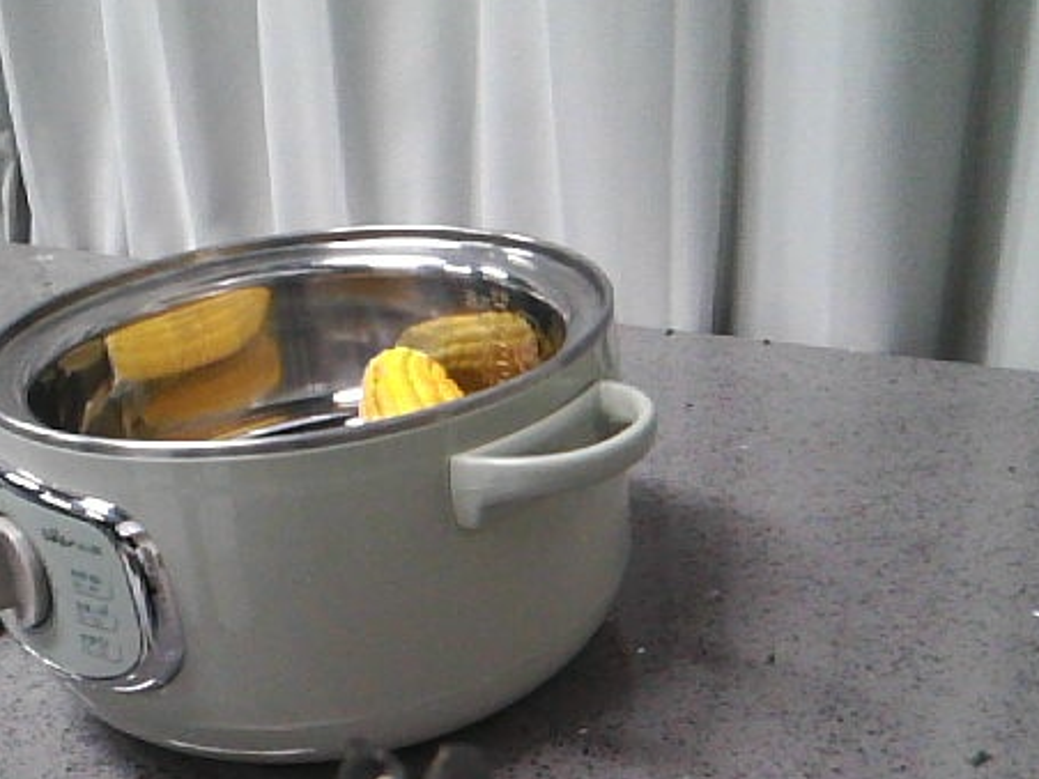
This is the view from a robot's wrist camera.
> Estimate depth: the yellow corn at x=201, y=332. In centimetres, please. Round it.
51 cm
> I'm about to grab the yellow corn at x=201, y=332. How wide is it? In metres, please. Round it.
0.03 m
